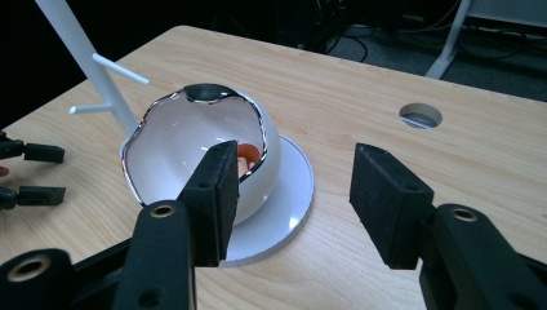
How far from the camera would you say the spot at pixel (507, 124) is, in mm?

326 mm

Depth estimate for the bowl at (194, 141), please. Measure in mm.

292 mm

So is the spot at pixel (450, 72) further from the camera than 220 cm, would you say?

no

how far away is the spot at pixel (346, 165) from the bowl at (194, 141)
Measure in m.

0.168 m

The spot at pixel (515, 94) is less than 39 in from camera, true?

no

